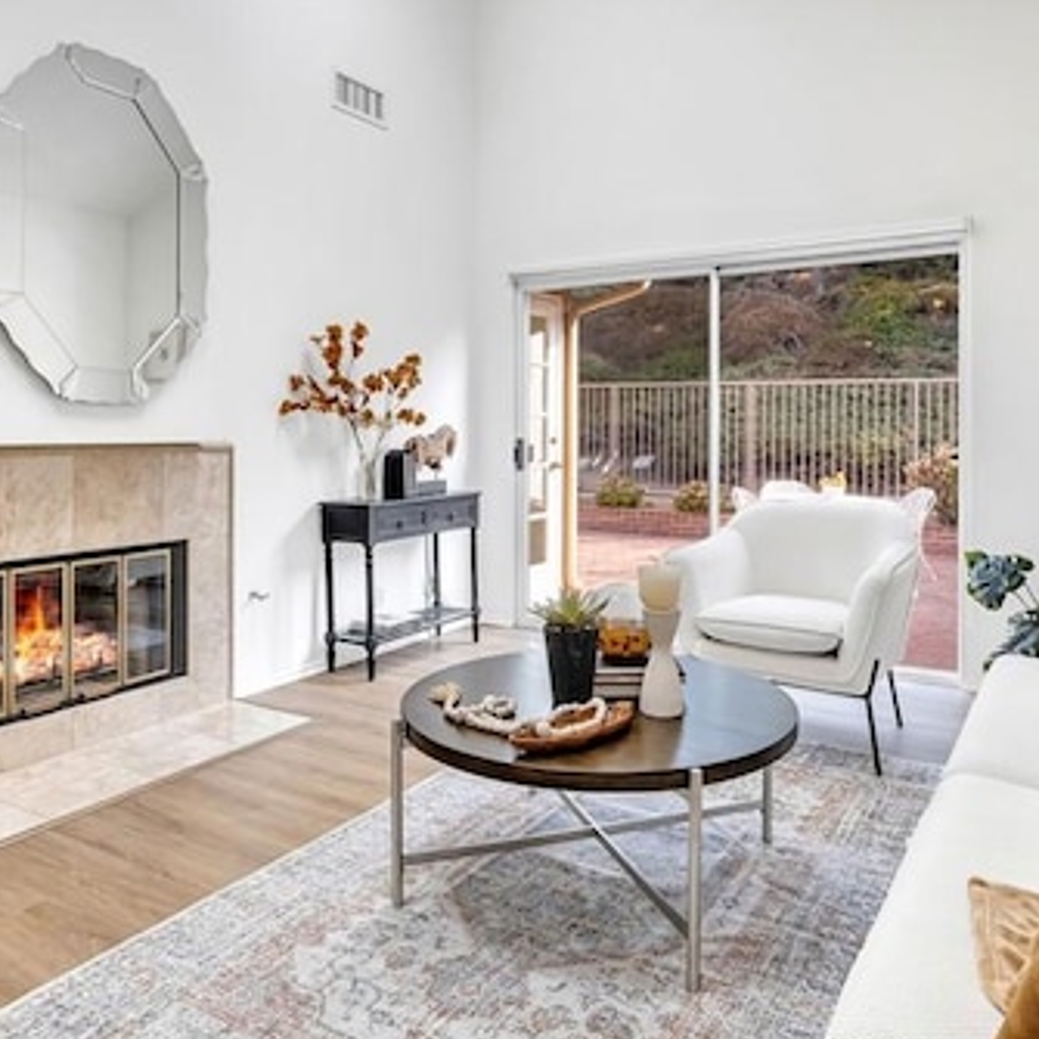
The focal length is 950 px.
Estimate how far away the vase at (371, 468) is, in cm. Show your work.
Opposite edges: (371, 428), (370, 500)
Actual size ≈ 34.6 cm
Size in pixels = √((371 - 370)² + (500 - 428)²) = 72 px
Depth = focal length × actual size / size in pixels = 950 × 34.6 / 72 = 456.5 cm
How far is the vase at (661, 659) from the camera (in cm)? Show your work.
Opposite edges: (661, 609), (661, 720)
Actual size ≈ 26.4 cm
Size in pixels = 720 - 609 = 111 px
Depth = focal length × actual size / size in pixels = 950 × 26.4 / 111 = 225.9 cm
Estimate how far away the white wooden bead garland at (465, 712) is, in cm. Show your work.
Opposite edges: (430, 696), (518, 720)
Actual size ≈ 21.4 cm
Size in pixels = √((518 - 430)² + (720 - 696)²) = 91 px
Depth = focal length × actual size / size in pixels = 950 × 21.4 / 91 = 223.4 cm
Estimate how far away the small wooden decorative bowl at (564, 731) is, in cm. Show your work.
Opposite edges: (511, 744), (637, 710)
Actual size ≈ 28.6 cm
Size in pixels = √((637 - 511)² + (744 - 710)²) = 131 px
Depth = focal length × actual size / size in pixels = 950 × 28.6 / 131 = 207.4 cm
